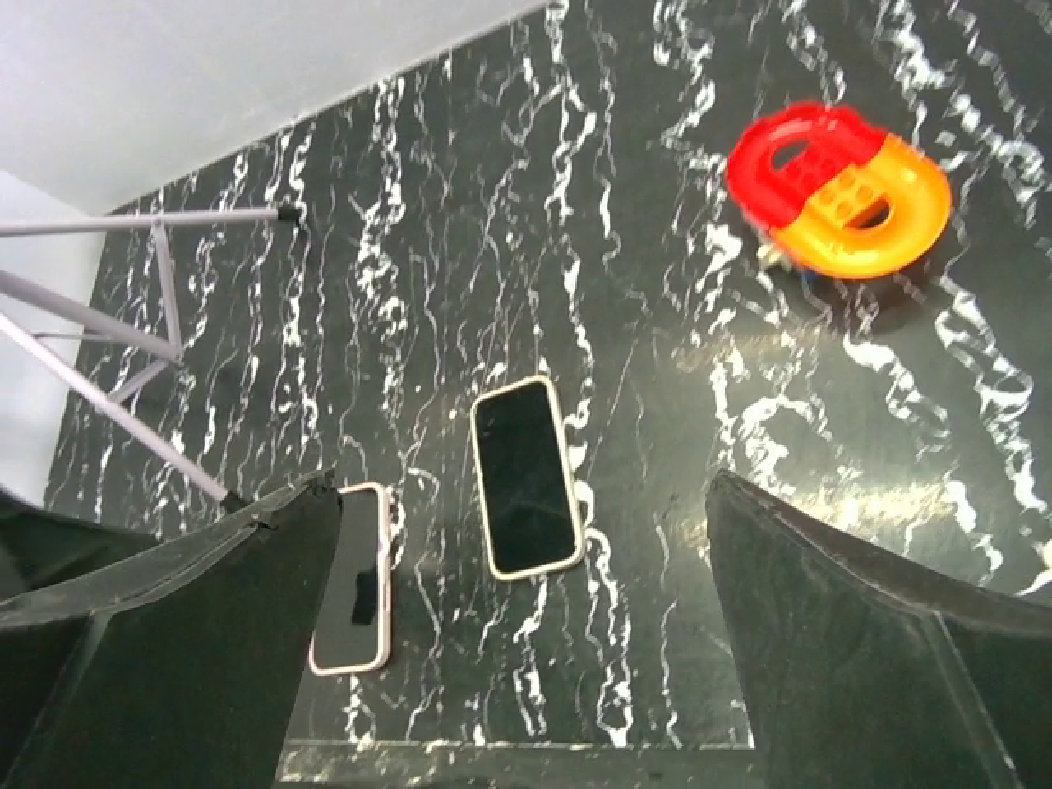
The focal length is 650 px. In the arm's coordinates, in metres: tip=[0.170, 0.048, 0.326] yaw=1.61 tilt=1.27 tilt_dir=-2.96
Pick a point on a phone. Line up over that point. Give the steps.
Phone: at (531, 516)
Where the gripper would land: (738, 595)
Offset right in the picture ≈ -0.142 m
Offset up in the picture ≈ 0.062 m
Picture right, in the arm's axes = (cos(yaw), sin(yaw)) = (cos(1.61), sin(1.61)) = (-0.039, 0.999)
Picture up, in the arm's axes = (-sin(yaw), cos(yaw)) = (-0.999, -0.039)
Move = offset right × picture right + offset up × picture up = -0.142 × (-0.039, 0.999) + 0.062 × (-0.999, -0.039) = (-0.056, -0.144) m
Goal = tip + move = (0.170, 0.048) + (-0.056, -0.144) = (0.114, -0.096) m
Distance to move = √((-0.056)² + (-0.144)²) = 0.155 m
Lined up already (within 0.02 m)? 0.155 ≥ 0.02, so no
